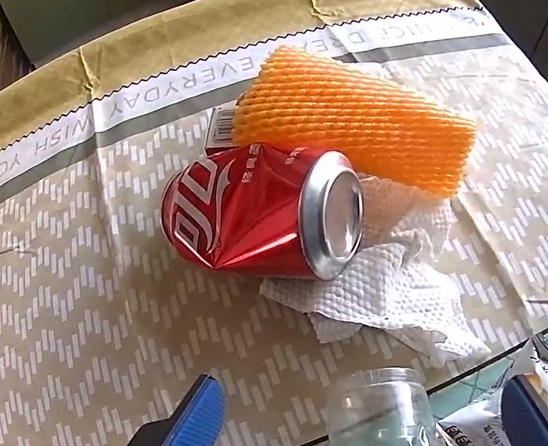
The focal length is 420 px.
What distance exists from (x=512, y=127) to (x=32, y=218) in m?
0.416

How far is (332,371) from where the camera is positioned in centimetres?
23.5

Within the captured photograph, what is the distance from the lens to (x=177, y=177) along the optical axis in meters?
0.247

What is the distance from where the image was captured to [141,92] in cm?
36.9

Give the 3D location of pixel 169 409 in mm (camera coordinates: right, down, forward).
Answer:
(-68, 109, 232)

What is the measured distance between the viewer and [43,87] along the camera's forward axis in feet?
1.234

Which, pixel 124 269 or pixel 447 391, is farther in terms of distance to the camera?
pixel 124 269

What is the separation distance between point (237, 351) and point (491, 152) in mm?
245

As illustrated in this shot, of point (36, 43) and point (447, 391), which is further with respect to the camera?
point (36, 43)

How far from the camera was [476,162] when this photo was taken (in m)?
0.297

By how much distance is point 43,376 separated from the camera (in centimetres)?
25.2

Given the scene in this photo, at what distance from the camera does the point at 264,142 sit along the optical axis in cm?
23.7

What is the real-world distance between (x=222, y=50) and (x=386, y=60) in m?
0.156

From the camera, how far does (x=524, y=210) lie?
275mm

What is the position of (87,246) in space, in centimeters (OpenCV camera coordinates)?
(-14.3, 1.4, 29.7)

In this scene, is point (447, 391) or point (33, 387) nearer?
point (447, 391)

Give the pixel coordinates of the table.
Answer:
[24, 306]

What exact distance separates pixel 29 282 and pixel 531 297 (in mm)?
371
